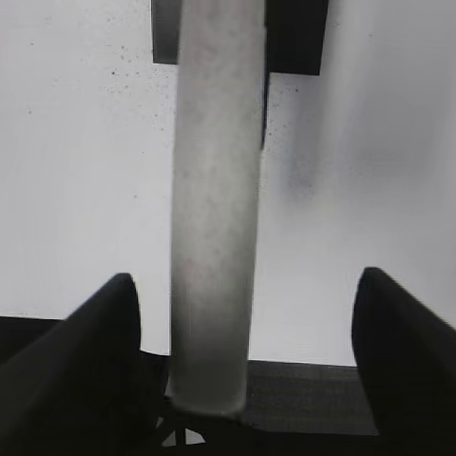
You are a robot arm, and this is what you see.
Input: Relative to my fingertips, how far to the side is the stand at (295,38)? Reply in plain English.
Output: The side-to-side move that centers the gripper on the stand at (295,38) is 23 mm right.
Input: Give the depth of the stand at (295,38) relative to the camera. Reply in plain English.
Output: The range from the camera to the stand at (295,38) is 208 mm.
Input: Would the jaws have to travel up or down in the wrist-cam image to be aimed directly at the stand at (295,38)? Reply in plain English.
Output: For the jaws to point directly at the stand at (295,38), the camera frame direction is up.
